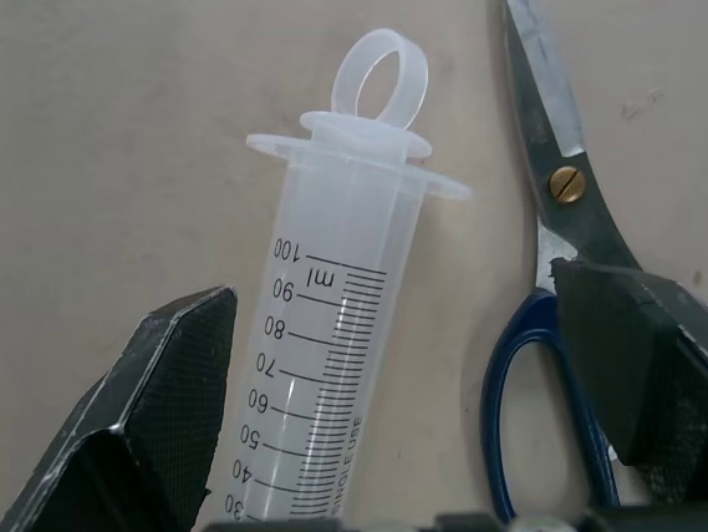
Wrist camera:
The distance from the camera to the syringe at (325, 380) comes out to 0.122 meters.
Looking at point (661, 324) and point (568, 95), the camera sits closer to point (661, 324).
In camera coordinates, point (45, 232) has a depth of 0.145 meters.
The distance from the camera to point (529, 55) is 0.132 meters.
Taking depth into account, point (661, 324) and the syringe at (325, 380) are 0.076 meters apart.
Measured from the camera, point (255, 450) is 0.125 meters away.
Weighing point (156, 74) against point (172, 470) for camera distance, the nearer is point (172, 470).
